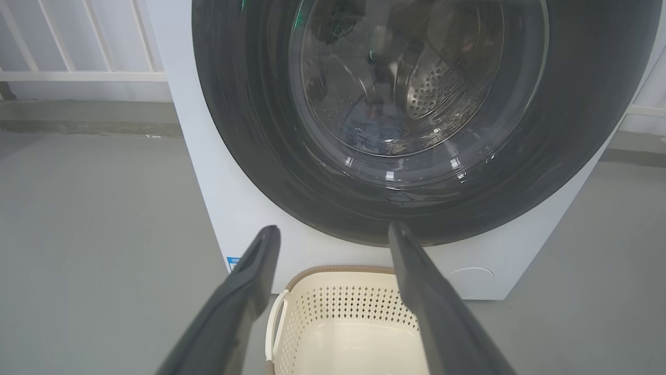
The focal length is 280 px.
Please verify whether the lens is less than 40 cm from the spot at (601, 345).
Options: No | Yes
No
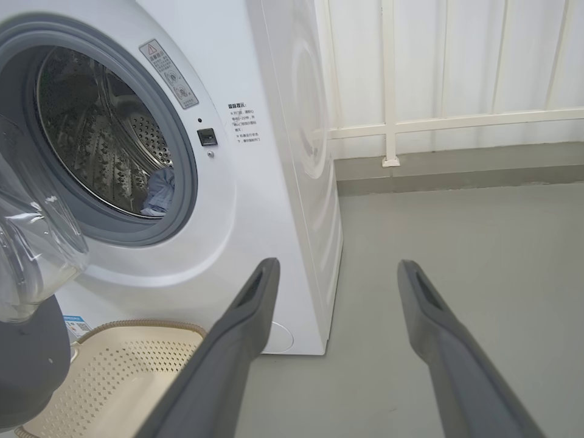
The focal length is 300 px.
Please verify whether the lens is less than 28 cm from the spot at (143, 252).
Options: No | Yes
No
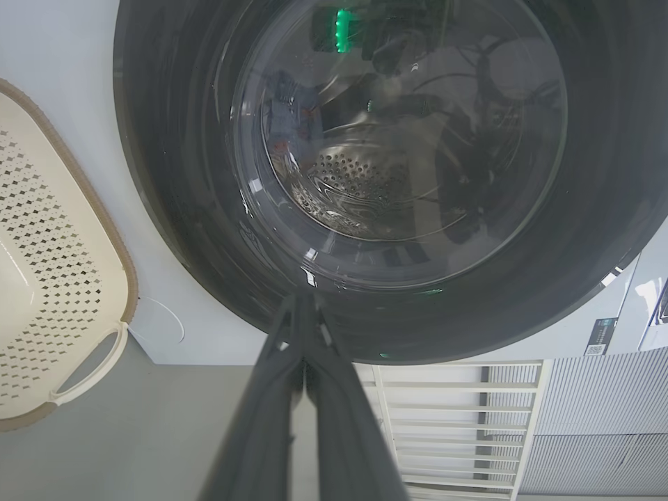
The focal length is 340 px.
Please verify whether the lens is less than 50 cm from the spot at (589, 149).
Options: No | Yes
Yes
